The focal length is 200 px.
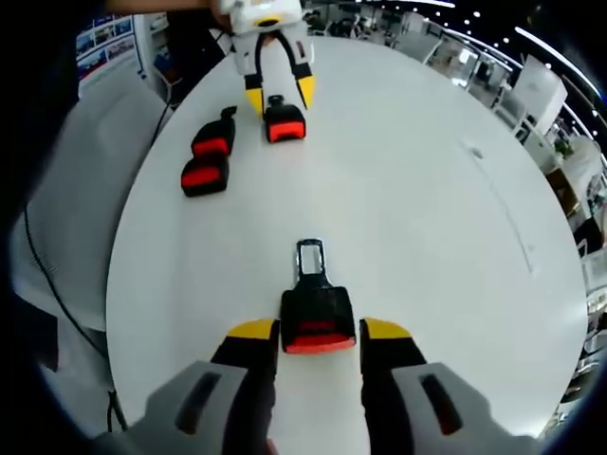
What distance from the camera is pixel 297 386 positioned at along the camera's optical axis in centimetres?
11.6

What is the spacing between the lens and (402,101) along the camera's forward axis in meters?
0.338

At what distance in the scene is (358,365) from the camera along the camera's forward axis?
0.124 metres

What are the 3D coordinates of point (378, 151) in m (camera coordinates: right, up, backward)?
(0.090, 0.107, -0.237)

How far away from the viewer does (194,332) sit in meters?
0.130

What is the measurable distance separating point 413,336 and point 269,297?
0.123 meters

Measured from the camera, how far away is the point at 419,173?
222mm

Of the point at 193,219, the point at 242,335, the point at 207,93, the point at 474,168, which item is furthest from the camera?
the point at 207,93

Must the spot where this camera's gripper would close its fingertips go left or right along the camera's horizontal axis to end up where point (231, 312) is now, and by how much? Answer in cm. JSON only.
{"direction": "left", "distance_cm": 6.6}

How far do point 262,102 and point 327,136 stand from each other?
0.101 meters

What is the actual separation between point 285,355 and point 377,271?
10.1 cm

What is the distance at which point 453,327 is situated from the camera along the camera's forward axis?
0.440ft

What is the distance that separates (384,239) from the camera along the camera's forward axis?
0.176 metres

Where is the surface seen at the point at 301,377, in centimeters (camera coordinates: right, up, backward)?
(-0.7, -10.6, -11.9)

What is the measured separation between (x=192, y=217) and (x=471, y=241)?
0.310 meters

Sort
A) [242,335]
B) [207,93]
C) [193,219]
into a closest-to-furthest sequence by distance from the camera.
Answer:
1. [242,335]
2. [193,219]
3. [207,93]

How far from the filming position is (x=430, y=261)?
0.544ft

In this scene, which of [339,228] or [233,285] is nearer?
[233,285]

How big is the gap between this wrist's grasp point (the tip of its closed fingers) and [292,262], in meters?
0.057

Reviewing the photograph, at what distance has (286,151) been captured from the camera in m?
0.229

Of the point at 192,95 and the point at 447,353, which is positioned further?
the point at 192,95

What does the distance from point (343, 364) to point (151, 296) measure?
18.1 cm

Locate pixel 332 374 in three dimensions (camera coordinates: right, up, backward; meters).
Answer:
(0.016, -0.105, -0.121)

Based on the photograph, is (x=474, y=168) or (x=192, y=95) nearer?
(x=474, y=168)

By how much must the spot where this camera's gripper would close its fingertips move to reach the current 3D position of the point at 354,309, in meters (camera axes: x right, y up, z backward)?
(0.030, 0.002, -0.020)

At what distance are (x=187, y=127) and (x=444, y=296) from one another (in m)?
0.435

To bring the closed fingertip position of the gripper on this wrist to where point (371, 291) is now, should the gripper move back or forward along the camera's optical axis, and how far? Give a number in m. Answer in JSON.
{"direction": "forward", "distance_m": 0.027}
